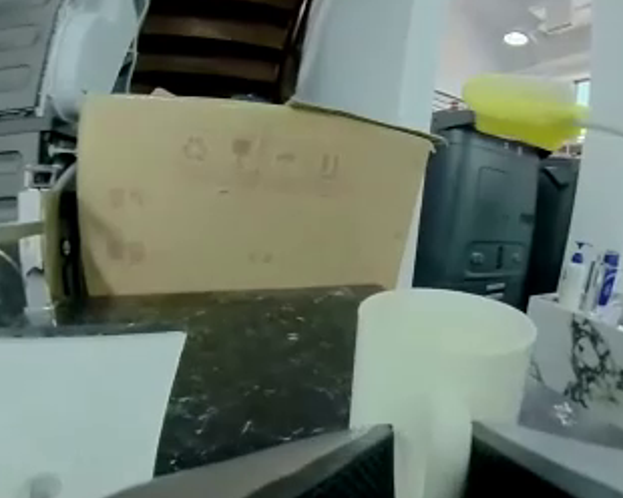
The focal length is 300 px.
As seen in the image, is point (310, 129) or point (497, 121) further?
point (310, 129)

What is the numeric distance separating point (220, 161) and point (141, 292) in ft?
0.715

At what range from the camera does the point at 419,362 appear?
0.110 meters

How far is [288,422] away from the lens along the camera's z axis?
186 millimetres

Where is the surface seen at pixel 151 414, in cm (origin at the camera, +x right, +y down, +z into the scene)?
(-11.7, 10.9, 19.7)

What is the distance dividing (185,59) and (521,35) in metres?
3.976

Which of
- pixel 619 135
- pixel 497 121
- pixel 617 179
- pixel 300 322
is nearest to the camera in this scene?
pixel 619 135

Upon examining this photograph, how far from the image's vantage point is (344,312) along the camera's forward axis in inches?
15.15

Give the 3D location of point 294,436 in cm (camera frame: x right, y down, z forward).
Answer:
(-1.6, 11.3, 17.2)

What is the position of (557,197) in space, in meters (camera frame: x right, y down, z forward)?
(1.078, -0.260, 1.060)

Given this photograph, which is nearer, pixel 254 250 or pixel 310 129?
pixel 310 129

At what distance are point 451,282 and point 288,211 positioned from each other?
0.681 m

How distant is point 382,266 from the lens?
0.519m

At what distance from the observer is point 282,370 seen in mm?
250

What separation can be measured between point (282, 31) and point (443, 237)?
1.728m

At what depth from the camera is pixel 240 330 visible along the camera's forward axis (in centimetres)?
33.2

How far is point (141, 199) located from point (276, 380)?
1.047ft

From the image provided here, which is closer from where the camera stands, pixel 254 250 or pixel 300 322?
pixel 300 322

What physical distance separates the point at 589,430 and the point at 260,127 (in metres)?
0.475

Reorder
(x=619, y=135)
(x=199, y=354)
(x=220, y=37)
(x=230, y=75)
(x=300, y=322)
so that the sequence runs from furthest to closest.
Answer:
1. (x=230, y=75)
2. (x=220, y=37)
3. (x=300, y=322)
4. (x=199, y=354)
5. (x=619, y=135)

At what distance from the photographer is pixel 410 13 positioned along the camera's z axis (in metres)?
0.640

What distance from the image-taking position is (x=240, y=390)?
0.224 m

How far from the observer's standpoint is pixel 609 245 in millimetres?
734
